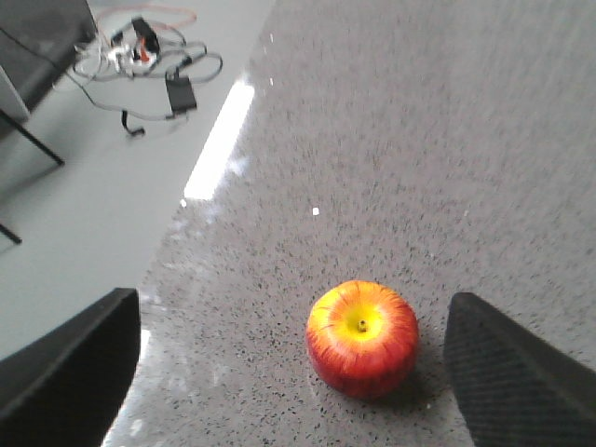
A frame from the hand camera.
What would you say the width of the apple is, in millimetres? 70
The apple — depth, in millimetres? 290
